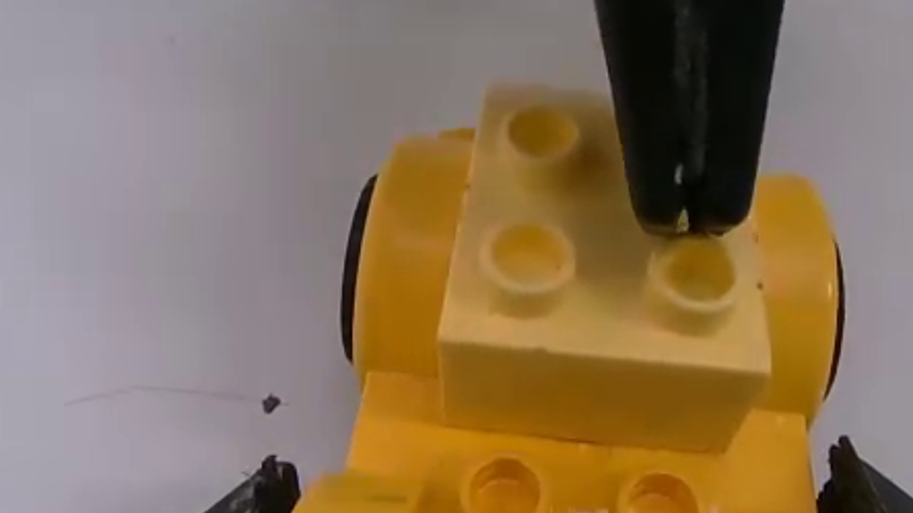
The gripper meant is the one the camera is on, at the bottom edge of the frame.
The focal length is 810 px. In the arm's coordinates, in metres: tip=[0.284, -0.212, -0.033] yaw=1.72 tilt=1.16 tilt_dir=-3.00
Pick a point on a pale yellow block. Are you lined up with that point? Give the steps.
Pale yellow block: at (602, 384)
Going straight down, the gripper lands at: (547, 509)
Error right in the picture ≈ 0.006 m
Error up in the picture ≈ 0.004 m
Picture right, in the arm's axes = (cos(yaw), sin(yaw)) = (cos(1.72), sin(1.72)) = (-0.149, 0.989)
Picture up, in the arm's axes = (-sin(yaw), cos(yaw)) = (-0.989, -0.149)
Move = error right × picture right + error up × picture up = 0.006 × (-0.149, 0.989) + 0.004 × (-0.989, -0.149) = (-0.005, 0.005) m
Goal = tip + move = (0.284, -0.212) + (-0.005, 0.005) = (0.279, -0.207) m
Distance to move = √((-0.005)² + 0.005²) = 0.007 m
Lined up (within 0.02 m)? 0.007 < 0.02, so yes
